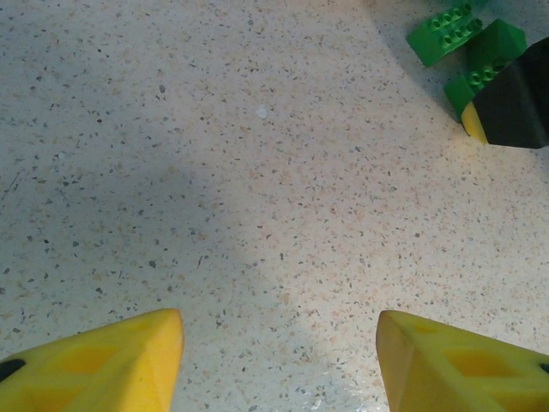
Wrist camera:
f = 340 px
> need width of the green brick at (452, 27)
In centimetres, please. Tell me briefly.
The green brick at (452, 27) is approximately 3.1 centimetres in width.
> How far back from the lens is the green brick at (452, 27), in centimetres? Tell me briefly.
Measured from the camera, the green brick at (452, 27) is 27.7 centimetres away.
